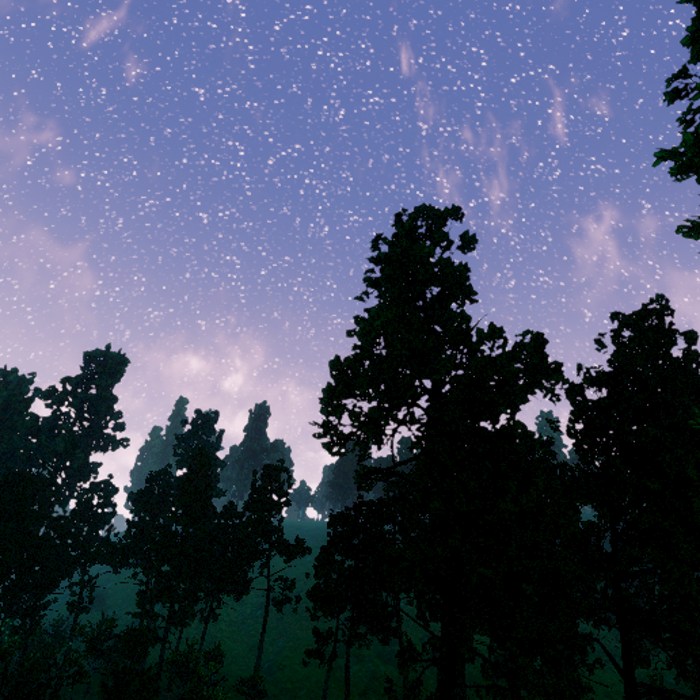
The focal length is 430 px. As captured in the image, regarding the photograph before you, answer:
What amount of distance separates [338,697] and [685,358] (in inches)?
2297

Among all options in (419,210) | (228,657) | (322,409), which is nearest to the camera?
(322,409)

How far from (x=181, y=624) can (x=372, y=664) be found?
2900cm

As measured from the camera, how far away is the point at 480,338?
32645mm

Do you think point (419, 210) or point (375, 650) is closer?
point (419, 210)

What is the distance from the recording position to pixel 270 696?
2232 inches

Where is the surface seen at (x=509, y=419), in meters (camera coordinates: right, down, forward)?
(10.25, 4.44, 27.93)

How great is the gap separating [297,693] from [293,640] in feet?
50.8

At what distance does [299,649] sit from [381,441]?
49.5m

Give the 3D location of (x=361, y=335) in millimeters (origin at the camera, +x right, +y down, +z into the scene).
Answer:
(815, -1034, 30011)

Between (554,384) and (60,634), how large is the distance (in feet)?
271

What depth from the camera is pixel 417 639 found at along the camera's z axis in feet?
239

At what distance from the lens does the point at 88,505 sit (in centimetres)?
6957

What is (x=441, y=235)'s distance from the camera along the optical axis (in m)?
44.9

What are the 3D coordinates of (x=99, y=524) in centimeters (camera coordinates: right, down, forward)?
(-4175, 2898, 7131)

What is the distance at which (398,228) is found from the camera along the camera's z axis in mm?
46699

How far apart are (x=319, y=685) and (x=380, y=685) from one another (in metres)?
8.57

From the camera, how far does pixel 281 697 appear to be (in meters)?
56.5

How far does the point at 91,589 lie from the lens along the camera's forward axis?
62.1 m

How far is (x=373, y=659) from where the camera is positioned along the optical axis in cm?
6599

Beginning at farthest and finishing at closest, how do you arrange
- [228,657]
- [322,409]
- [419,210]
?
[228,657] → [419,210] → [322,409]

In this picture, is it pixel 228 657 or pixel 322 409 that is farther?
pixel 228 657
